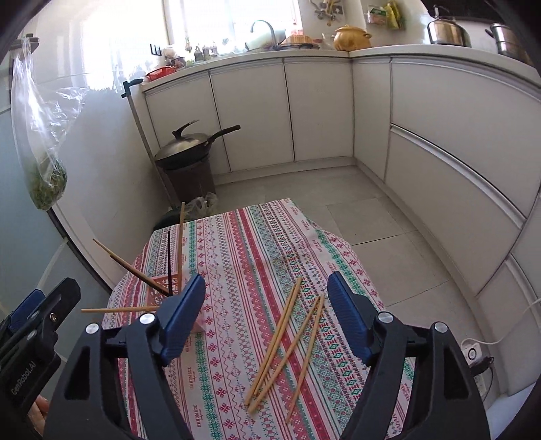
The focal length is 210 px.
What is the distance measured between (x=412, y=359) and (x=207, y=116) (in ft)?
4.214

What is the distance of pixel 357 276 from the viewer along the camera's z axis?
381 millimetres

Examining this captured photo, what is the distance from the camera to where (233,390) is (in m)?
0.246

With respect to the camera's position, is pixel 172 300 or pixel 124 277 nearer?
pixel 172 300

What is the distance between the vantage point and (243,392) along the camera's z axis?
0.793 ft

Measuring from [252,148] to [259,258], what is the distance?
0.906m

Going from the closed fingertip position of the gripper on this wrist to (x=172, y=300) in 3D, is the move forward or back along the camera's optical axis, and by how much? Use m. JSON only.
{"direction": "back", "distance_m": 0.043}

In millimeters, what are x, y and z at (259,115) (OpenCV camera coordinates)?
(-43, -608, 1056)

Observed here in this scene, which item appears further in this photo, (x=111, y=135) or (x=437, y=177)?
(x=111, y=135)

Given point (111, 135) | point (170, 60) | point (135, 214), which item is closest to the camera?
point (111, 135)

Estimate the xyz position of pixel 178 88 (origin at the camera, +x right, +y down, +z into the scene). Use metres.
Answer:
(-0.490, -0.748, 0.894)

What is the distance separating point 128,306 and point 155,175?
0.852 meters

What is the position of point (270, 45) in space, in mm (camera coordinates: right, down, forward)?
(22, -1254, 1069)

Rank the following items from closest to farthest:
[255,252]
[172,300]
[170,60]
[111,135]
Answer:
1. [172,300]
2. [255,252]
3. [111,135]
4. [170,60]

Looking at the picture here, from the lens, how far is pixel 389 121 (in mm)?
759

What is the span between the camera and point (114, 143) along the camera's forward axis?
2.171 feet

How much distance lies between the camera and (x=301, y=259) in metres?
0.440

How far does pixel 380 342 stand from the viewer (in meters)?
0.063

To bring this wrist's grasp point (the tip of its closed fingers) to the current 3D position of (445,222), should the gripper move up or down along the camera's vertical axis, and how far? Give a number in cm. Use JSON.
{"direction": "up", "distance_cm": 4.2}

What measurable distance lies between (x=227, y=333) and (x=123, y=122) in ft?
3.202

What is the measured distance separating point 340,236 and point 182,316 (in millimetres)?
837

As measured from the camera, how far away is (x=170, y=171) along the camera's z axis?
3.024 feet

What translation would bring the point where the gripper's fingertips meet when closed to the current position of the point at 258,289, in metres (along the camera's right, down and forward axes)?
(-0.019, 0.093, 0.267)

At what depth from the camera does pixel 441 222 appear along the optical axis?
57.5cm

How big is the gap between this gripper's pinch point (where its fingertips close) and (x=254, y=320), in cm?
25.5

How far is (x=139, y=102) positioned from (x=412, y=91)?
1.303 metres

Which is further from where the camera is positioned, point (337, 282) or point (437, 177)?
point (437, 177)
